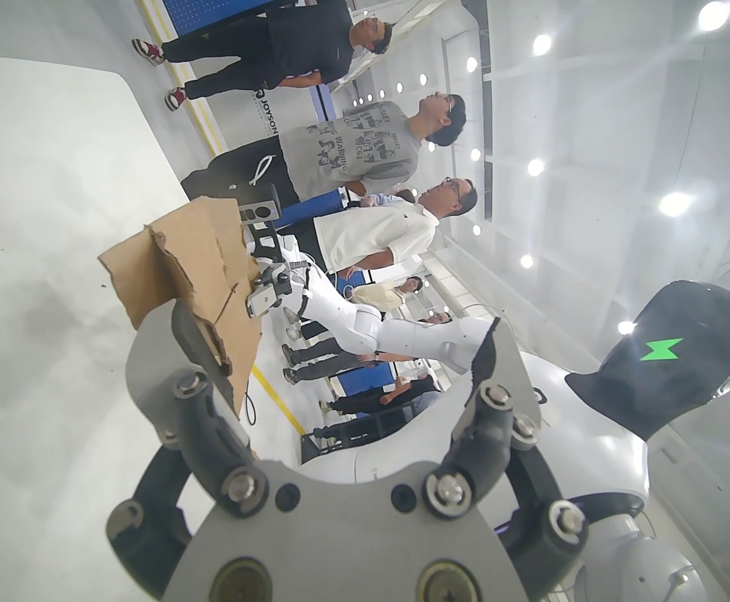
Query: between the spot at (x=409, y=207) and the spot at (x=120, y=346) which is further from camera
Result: The spot at (x=409, y=207).
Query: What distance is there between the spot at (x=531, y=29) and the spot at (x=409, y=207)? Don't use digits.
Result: Two hundred eighty-one centimetres.
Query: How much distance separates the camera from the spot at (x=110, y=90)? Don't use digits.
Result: Forty-two centimetres.
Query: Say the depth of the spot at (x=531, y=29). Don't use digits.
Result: Two hundred thirty-nine centimetres.
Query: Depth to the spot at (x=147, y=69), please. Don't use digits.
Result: One hundred seventy centimetres.
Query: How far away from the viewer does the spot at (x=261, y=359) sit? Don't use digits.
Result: Two hundred twenty-three centimetres.
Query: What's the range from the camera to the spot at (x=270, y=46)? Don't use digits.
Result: One hundred seventy-three centimetres.
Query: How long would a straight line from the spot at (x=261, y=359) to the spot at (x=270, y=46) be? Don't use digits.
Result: Two hundred twenty-five centimetres.
